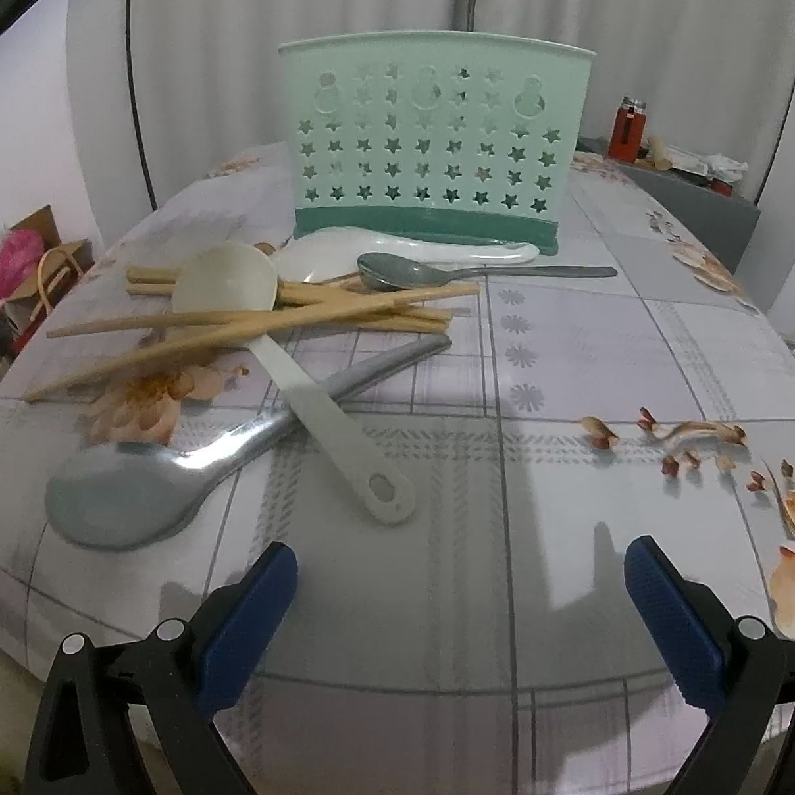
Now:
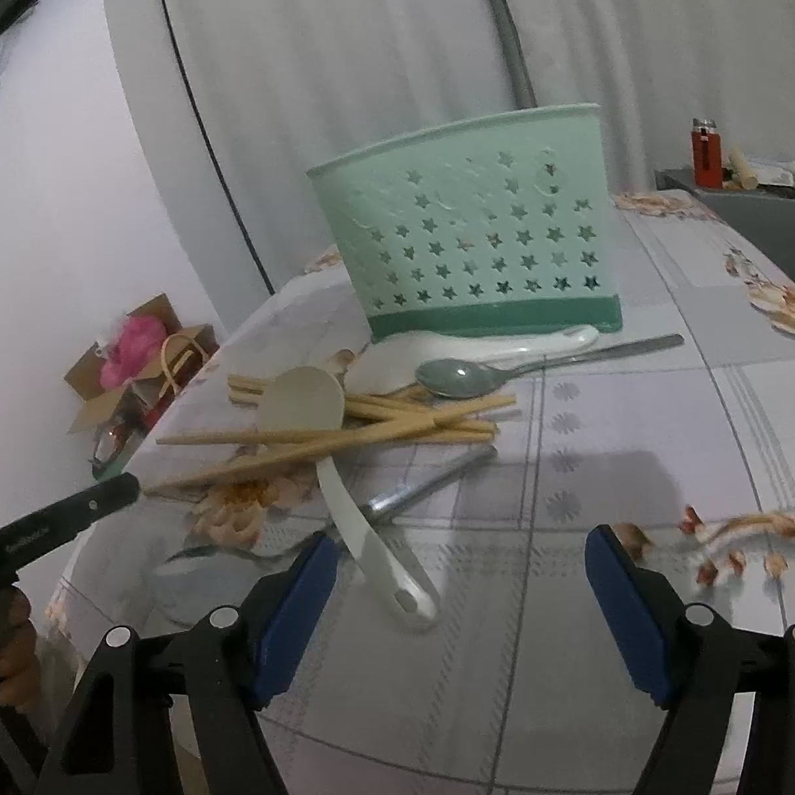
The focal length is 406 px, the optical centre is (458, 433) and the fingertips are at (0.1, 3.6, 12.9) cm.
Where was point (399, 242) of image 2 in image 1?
[355, 133]
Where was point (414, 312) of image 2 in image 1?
[350, 208]
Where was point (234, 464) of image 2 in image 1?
[140, 352]
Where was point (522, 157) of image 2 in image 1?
[509, 78]
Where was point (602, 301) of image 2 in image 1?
[544, 225]
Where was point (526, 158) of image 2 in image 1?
[512, 80]
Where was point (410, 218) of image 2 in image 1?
[375, 111]
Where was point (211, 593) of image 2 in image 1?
[124, 499]
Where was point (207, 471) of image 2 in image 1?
[106, 364]
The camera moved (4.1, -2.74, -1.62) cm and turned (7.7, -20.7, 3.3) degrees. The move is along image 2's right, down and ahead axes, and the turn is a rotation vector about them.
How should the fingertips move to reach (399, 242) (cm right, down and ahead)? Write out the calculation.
In image 1: (355, 133)
Lens distortion: too large to triangulate
Estimated depth ≈ 23.4 cm
Right of the camera ≈ -3.7 cm
Down from the camera ≈ -12.1 cm
Offset = (right, down, depth) − fingertips = (-3.7, -12.1, 23.4) − (0.1, 3.6, 12.9) = (-3.8, -15.7, 10.5) cm
Between the fingers? no
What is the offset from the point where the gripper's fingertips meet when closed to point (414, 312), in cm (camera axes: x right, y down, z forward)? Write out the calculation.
In image 1: (350, 208)
Lens distortion: too large to triangulate
Estimated depth ≈ 27.1 cm
Right of the camera ≈ -3.0 cm
Down from the camera ≈ -8.4 cm
Offset = (right, down, depth) − fingertips = (-3.0, -8.4, 27.1) − (0.1, 3.6, 12.9) = (-3.1, -12.0, 14.2) cm
Between the fingers? no
